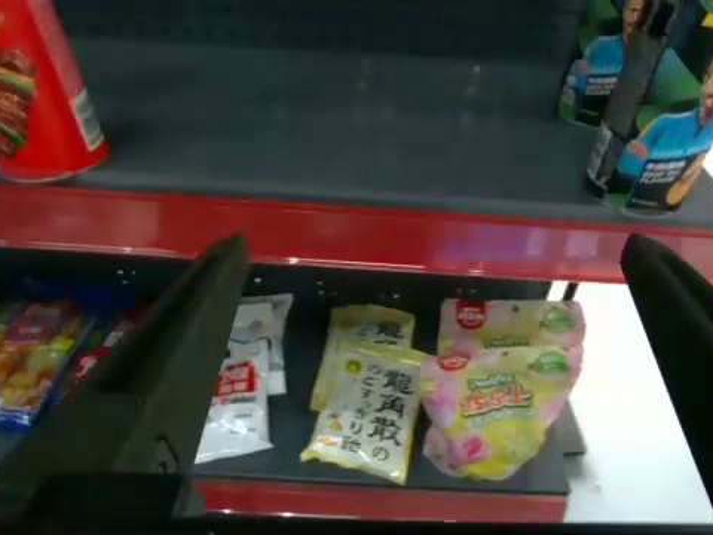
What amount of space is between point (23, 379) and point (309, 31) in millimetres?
582

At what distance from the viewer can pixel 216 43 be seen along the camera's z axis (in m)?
0.543

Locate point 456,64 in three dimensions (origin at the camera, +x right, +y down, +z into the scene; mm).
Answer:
(108, -217, 514)

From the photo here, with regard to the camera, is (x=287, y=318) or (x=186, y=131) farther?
(x=287, y=318)

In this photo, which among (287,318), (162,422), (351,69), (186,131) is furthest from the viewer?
(287,318)

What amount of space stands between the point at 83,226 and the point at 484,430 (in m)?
0.457

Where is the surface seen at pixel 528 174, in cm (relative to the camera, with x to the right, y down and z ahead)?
(12.5, -6.7, 34.5)

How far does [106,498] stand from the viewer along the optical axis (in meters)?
0.063

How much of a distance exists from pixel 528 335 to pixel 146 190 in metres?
0.432

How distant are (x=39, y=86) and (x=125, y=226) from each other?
0.298 feet

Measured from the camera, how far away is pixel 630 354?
138.6 cm

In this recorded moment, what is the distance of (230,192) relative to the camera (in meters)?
0.324

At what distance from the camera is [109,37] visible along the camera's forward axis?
0.563 meters

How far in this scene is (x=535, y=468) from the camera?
626mm

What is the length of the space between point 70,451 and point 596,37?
421 mm

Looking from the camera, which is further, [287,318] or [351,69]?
[287,318]

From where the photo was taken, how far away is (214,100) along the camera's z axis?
43.2 cm

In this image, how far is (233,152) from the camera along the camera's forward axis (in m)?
0.363

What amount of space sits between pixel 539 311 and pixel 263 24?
1.454ft

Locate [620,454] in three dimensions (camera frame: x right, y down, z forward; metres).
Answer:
(0.664, 0.470, 1.176)

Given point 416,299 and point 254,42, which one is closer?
point 254,42

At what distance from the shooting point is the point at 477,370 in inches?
20.71

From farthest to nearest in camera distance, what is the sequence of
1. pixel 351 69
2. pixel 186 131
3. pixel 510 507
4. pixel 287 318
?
pixel 287 318, pixel 510 507, pixel 351 69, pixel 186 131
